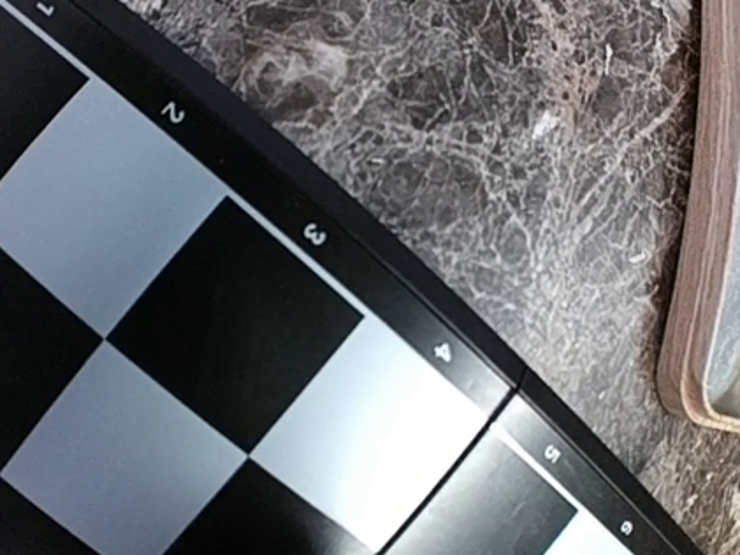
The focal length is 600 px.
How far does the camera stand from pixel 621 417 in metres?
0.14

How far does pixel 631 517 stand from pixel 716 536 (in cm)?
6.1

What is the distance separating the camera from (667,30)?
0.15 meters

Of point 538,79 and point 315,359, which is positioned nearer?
point 315,359

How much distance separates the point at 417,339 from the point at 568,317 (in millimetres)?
47

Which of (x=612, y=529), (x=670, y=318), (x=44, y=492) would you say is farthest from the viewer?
(x=670, y=318)

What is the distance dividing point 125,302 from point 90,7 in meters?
0.05

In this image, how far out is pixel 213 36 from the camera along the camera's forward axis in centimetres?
11.3

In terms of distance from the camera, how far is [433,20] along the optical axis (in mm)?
126

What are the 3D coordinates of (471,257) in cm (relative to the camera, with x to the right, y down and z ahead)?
(2.2, -0.4, 12.8)

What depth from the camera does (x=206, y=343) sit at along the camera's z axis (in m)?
0.10

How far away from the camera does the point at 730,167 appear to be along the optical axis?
13.5 cm

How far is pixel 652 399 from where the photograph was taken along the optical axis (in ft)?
0.47

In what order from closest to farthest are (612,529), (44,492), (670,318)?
(44,492), (612,529), (670,318)

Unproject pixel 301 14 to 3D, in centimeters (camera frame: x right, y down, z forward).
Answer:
(-1.3, -5.5, 11.8)

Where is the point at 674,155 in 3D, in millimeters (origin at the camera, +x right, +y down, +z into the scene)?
(82, -33, 146)

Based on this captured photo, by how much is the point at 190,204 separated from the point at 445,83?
6.3cm

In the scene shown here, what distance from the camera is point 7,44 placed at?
3.40 inches

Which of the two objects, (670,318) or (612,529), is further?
(670,318)

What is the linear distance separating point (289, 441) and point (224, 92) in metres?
0.06

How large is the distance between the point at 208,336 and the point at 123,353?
0.01 meters

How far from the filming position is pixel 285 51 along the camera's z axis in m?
0.12
